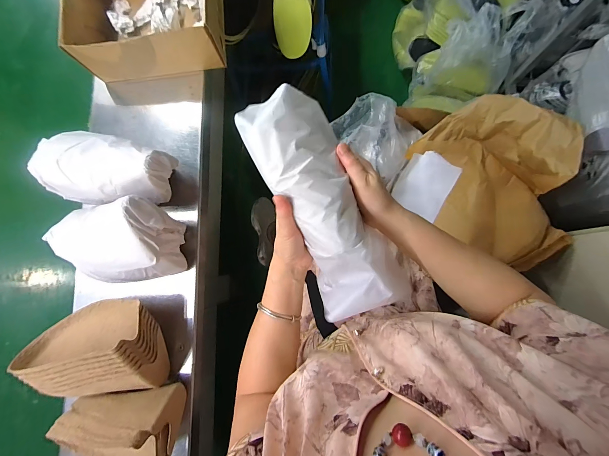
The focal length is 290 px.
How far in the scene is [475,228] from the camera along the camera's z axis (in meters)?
0.701

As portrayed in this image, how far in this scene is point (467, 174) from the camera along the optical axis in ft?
2.308

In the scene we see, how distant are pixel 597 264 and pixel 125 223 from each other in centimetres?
96.4

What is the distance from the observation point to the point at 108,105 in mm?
576

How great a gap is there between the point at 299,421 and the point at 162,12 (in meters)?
0.741

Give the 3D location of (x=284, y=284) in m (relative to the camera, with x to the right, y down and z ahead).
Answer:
(-0.028, 0.078, 0.398)

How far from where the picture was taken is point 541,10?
93.2cm

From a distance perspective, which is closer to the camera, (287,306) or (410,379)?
(410,379)

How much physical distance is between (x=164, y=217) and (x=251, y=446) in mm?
331

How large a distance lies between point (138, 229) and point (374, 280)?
329mm

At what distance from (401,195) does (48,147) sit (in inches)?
31.47

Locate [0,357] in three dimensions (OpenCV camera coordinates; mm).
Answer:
(-595, 253, 555)

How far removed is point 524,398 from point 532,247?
0.626 metres

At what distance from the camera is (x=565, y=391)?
216 mm

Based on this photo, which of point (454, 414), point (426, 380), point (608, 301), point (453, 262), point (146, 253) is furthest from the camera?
point (608, 301)

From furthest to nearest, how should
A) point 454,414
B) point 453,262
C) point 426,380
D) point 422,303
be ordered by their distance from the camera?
point 422,303 > point 453,262 > point 426,380 > point 454,414

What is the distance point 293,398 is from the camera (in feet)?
1.054

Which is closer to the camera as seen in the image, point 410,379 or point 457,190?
point 410,379

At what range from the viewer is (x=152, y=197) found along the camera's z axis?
467 millimetres

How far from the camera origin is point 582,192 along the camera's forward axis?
79.6cm

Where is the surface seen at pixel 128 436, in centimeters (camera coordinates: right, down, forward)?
(-24.7, 29.2, 39.9)

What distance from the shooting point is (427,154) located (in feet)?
2.722

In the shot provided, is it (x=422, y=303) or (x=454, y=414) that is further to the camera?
(x=422, y=303)
